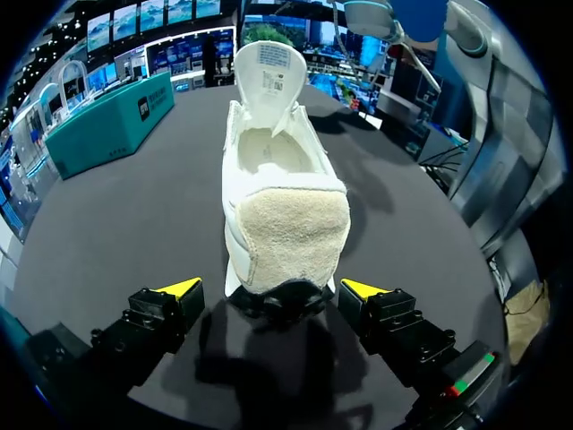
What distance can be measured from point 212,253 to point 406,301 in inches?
6.52

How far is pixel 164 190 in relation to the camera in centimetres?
22.9

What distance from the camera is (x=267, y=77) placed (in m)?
0.157

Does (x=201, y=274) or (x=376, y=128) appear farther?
(x=376, y=128)

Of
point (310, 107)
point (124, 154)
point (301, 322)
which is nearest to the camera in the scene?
point (301, 322)

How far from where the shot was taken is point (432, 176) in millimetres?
708

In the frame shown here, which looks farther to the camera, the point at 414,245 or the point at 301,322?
the point at 414,245

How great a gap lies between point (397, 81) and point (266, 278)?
425.8 centimetres

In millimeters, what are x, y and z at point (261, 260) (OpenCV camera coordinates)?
(-8, 20, 80)

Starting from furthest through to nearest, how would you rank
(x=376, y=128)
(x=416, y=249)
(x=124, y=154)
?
(x=376, y=128)
(x=124, y=154)
(x=416, y=249)

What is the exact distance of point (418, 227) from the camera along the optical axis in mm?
212

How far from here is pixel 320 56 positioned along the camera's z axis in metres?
1.768

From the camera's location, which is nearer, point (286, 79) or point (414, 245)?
point (286, 79)

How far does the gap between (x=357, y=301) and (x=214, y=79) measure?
18.771ft

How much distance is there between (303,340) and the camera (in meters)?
0.127

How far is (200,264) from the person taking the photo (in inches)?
6.52

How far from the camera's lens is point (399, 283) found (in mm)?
160

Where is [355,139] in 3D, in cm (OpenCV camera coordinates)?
(16.2, -16.2, 36.4)

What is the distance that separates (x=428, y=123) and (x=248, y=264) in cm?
129.9

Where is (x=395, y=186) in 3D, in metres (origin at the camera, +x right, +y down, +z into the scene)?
(0.185, -0.045, 0.265)

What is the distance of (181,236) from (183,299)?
0.425 feet

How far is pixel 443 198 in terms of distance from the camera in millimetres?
262

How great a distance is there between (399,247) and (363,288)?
0.138m
